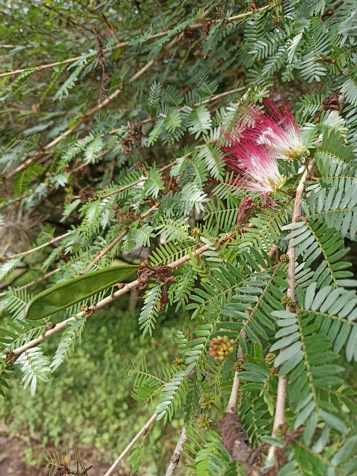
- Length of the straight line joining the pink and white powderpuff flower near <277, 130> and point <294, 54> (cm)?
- 8.0 cm
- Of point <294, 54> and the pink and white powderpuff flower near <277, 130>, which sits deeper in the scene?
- Point <294, 54>
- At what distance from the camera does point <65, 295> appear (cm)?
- 16.4 cm
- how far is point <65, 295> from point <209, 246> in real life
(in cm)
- 7.5 cm
